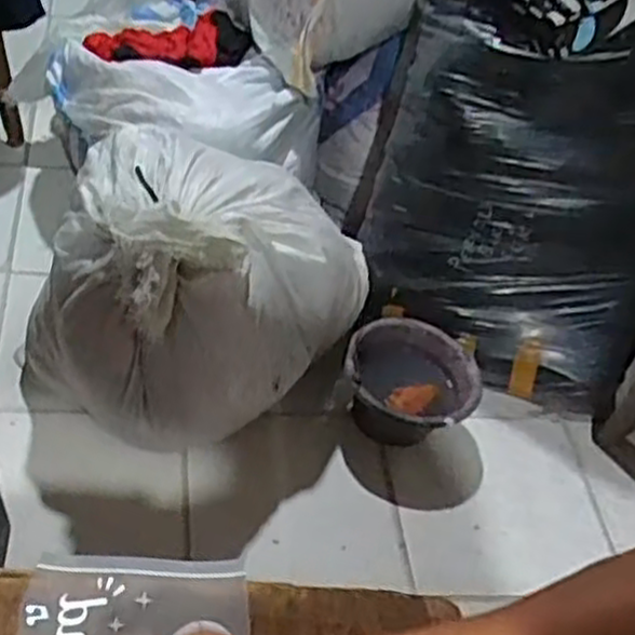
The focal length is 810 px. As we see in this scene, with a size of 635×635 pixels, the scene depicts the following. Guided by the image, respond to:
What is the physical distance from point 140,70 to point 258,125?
28.5 cm

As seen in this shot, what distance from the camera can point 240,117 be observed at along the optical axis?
69.98 inches

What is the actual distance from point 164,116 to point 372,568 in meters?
1.021

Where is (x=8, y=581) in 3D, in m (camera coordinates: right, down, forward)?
(-0.240, 0.205, 0.588)

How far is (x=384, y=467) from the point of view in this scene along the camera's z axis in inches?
64.72

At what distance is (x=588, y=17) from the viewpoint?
1.502 m

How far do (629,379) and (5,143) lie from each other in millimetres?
1696

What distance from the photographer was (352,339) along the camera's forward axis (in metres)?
1.725

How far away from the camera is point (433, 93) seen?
1653 millimetres

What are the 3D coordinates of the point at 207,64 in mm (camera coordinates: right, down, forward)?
(-265, -583, 1919)

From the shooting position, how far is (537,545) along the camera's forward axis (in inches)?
63.50

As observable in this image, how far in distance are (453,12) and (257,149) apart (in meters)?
0.458

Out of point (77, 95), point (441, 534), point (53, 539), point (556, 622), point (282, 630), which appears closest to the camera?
point (556, 622)

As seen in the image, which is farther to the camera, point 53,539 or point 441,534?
point 441,534

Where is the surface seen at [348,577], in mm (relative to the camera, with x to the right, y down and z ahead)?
(53, 497, 1543)

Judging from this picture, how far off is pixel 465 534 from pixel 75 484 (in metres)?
0.763

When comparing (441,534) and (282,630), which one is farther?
(441,534)

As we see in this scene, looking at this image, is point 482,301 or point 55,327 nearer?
point 55,327

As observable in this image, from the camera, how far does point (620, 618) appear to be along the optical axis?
1.351 ft

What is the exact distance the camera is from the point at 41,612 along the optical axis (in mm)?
574

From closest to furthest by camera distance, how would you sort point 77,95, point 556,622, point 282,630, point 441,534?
1. point 556,622
2. point 282,630
3. point 441,534
4. point 77,95

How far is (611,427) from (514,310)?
32.4 cm

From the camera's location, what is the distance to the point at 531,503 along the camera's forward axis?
1662mm
